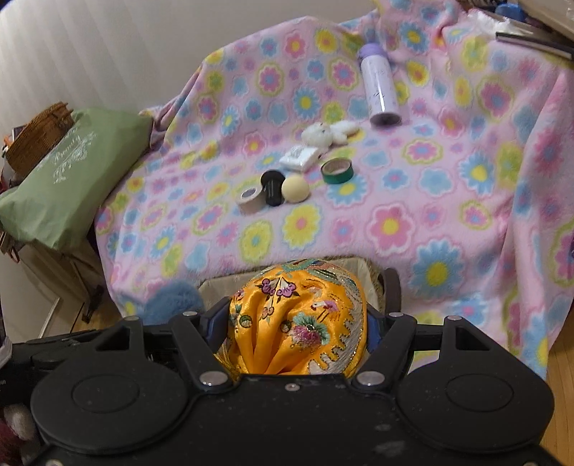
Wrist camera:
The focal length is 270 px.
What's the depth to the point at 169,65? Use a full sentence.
The distance between the lens and the point at 169,65 is 57.0 centimeters.

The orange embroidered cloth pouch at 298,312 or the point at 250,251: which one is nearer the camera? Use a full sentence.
Weighing the orange embroidered cloth pouch at 298,312 against the point at 250,251 for camera distance, the nearer is the orange embroidered cloth pouch at 298,312.

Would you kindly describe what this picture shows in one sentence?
Black gripper fingers are around an orange embroidered item, in front of a flower-patterned cloth with several small objects on it.

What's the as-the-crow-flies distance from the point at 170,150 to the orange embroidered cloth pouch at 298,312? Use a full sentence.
The actual distance between the point at 170,150 and the orange embroidered cloth pouch at 298,312 is close to 70.1 centimeters.

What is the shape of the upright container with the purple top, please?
A tall cylinder

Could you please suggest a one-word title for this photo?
Gripping

